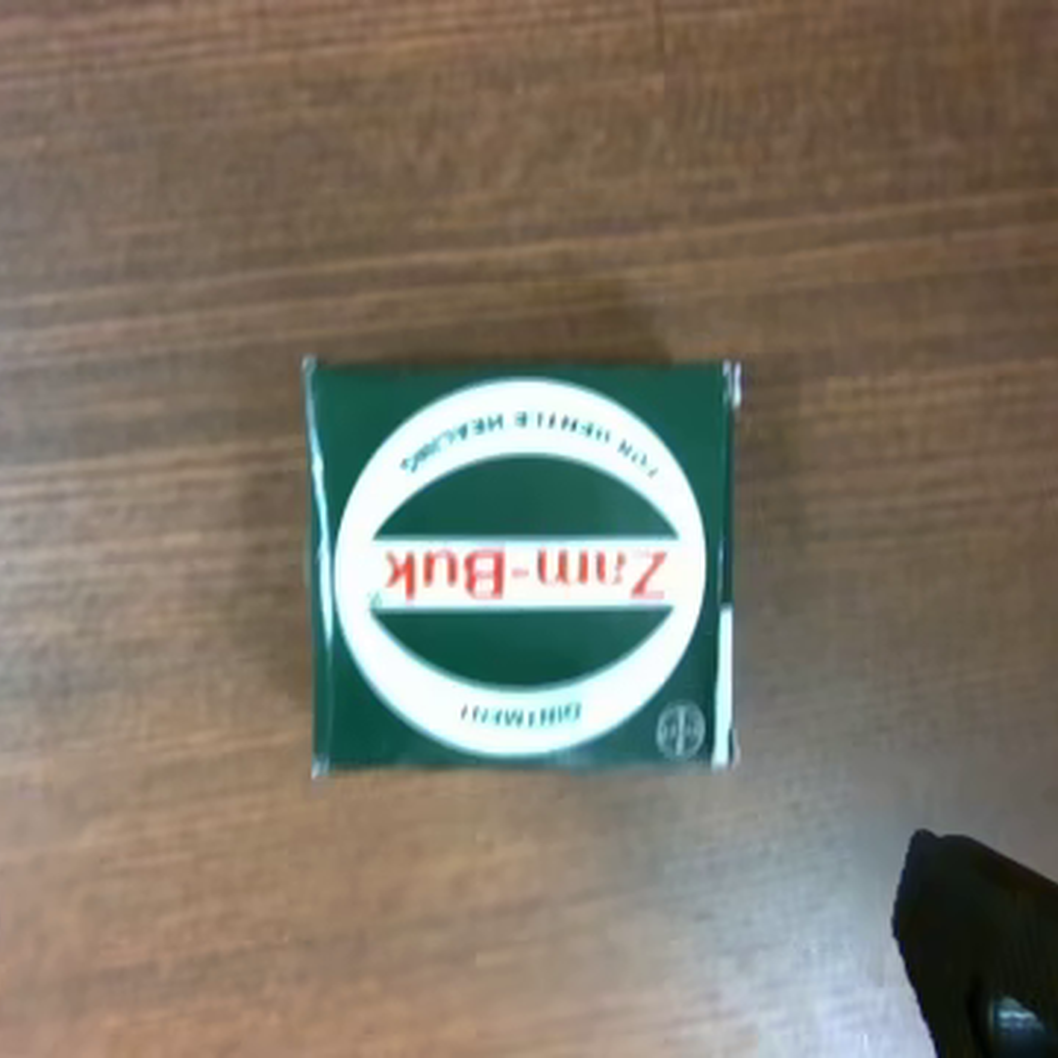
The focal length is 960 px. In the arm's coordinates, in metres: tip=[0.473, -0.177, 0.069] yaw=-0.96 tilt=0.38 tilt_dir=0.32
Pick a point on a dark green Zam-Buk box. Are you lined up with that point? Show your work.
Dark green Zam-Buk box: pixel (518, 577)
Spot straight below the gripper: (431, 733)
Offset right in the picture ≈ 0.013 m
Offset up in the picture ≈ 0.024 m
Picture right, in the arm's axes = (cos(yaw), sin(yaw)) = (cos(-0.96), sin(-0.96)) = (0.574, -0.819)
Picture up, in the arm's axes = (-sin(yaw), cos(yaw)) = (0.819, 0.574)
Move = offset right × picture right + offset up × picture up = 0.013 × (0.574, -0.819) + 0.024 × (0.819, 0.574) = (0.027, 0.003) m
New position = tip + move = (0.473, -0.177) + (0.027, 0.003) = (0.500, -0.174) m
Length of the move = √(0.027² + 0.003²) = 0.027 m
Lined up (within 0.02 m)? 0.027 ≥ 0.02, so no
